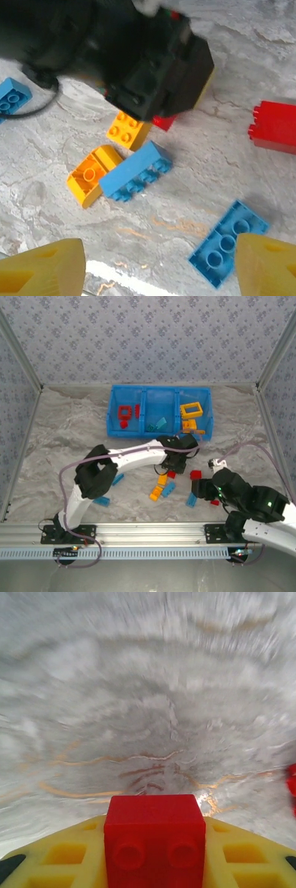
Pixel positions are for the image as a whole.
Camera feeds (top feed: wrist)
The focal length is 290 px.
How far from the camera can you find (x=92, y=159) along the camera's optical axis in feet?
0.975

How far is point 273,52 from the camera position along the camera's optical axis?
26.6 centimetres

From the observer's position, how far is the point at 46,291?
67 millimetres

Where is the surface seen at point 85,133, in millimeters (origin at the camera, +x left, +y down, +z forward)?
(71, -17, 331)

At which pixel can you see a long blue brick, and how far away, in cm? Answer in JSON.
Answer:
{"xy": [134, 171], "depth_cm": 26.1}

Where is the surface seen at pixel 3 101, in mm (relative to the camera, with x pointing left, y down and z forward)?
(177, -57, 362)

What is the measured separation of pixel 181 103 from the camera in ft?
0.686

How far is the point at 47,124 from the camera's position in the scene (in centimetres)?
35.7

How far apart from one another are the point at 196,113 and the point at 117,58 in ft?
0.459

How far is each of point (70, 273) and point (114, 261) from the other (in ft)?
0.701

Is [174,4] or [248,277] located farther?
[174,4]

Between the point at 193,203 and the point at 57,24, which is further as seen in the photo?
the point at 193,203

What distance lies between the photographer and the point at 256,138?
22.8cm

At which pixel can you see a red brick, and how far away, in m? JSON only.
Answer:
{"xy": [282, 127], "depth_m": 0.219}

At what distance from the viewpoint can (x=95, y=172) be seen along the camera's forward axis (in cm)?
29.0

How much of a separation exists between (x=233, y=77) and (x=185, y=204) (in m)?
0.128

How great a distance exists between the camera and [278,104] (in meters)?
0.224

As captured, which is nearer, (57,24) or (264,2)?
(57,24)

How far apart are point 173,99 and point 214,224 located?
4.75 inches

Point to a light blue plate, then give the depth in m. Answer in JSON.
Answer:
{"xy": [229, 242], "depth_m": 0.228}
